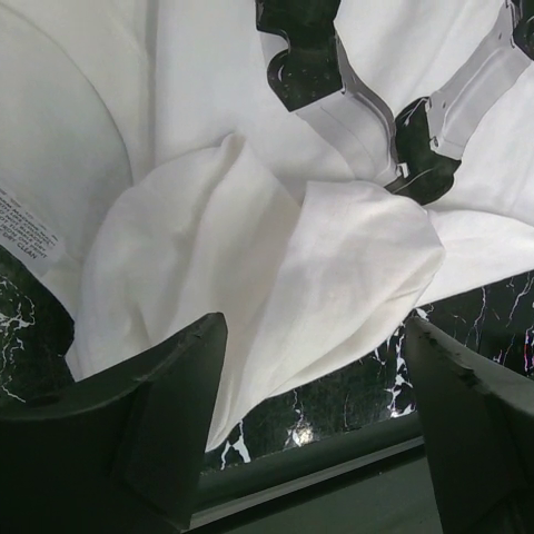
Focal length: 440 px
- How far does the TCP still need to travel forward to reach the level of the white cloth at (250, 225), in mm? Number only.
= 68
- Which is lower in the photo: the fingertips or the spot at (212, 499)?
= the spot at (212, 499)
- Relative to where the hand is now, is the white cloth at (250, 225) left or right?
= left
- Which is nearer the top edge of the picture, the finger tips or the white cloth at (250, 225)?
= the white cloth at (250, 225)
